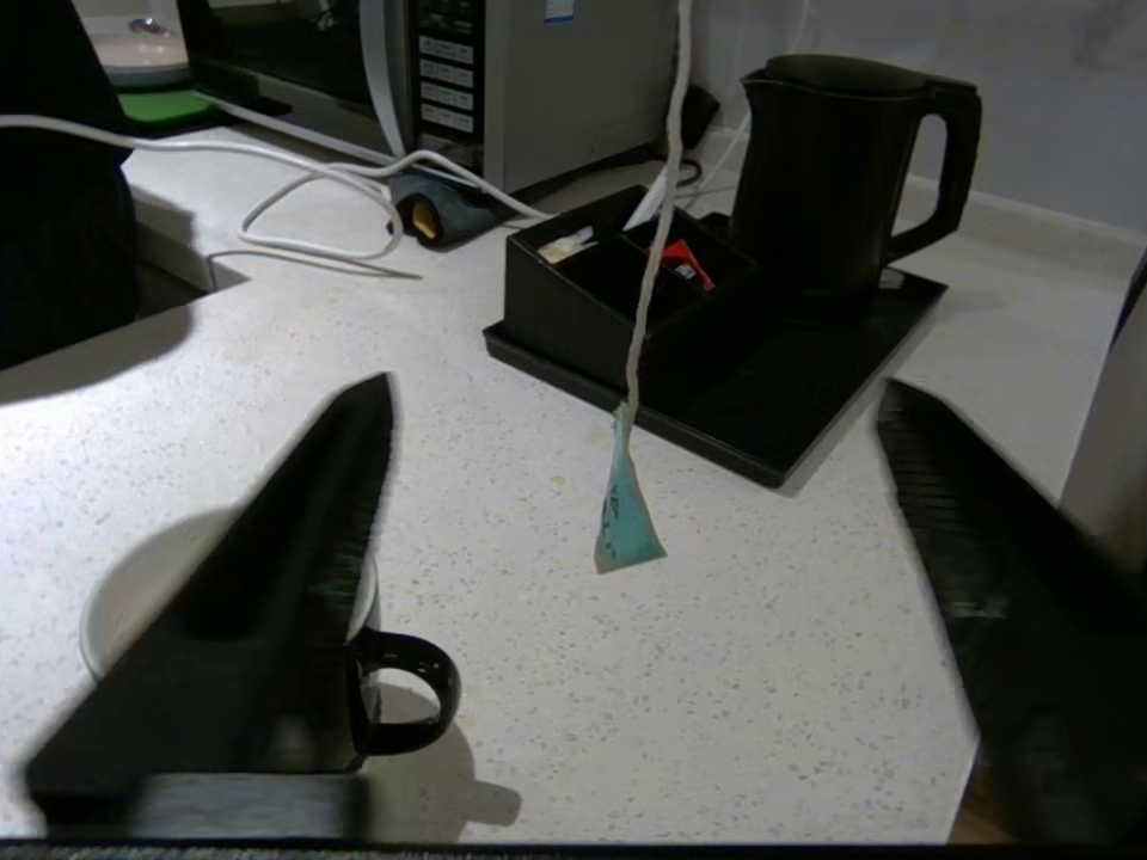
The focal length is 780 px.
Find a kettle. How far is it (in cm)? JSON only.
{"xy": [823, 167], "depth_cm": 56.7}
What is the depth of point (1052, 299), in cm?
70.6
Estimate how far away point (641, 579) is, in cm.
40.2
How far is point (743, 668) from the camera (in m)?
0.36
